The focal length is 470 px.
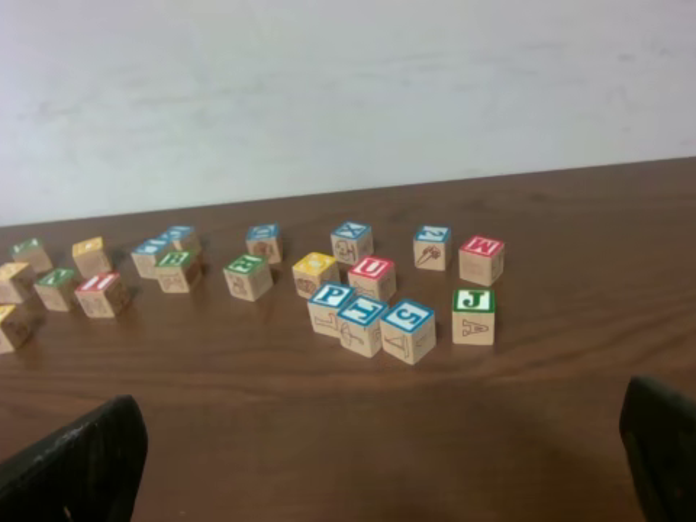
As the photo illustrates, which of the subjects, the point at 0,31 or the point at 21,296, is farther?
the point at 0,31

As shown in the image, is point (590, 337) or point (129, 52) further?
point (129, 52)

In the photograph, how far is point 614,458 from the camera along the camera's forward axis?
254 mm

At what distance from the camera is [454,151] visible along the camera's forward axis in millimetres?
590

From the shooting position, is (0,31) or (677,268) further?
(0,31)

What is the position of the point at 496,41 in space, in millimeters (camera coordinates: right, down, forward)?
(168, -249, 521)

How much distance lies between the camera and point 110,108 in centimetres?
58.6

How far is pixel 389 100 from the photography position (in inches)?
22.15

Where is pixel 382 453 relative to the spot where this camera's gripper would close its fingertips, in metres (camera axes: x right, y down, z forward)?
(0.016, 0.081, 0.186)

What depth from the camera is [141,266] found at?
488mm

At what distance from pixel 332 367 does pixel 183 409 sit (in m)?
0.108

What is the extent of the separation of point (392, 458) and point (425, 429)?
0.029 meters

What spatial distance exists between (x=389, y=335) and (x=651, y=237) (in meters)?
0.287

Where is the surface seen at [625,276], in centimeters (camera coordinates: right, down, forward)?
(23.8, 1.3, 38.9)

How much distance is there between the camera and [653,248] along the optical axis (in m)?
0.417

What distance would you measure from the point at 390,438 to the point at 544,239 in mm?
272

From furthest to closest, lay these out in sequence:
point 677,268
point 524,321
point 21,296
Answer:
point 21,296 → point 677,268 → point 524,321

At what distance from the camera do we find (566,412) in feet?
0.934

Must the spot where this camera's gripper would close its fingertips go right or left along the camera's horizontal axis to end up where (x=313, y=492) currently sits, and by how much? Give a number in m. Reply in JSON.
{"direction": "left", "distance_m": 0.023}

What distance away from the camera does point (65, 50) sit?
0.553m

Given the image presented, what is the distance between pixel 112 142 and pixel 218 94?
0.156m

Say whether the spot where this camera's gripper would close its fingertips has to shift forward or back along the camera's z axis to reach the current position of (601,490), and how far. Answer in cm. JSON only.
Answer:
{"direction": "forward", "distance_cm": 14.5}

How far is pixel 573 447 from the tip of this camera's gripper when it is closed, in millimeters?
223

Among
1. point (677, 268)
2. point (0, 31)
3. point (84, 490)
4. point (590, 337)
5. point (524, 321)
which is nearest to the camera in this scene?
point (84, 490)

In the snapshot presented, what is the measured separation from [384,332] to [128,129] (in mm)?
452

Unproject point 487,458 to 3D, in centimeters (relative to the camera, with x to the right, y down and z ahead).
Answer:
(8.1, 11.4, 26.6)

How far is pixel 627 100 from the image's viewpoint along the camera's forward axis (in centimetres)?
54.5
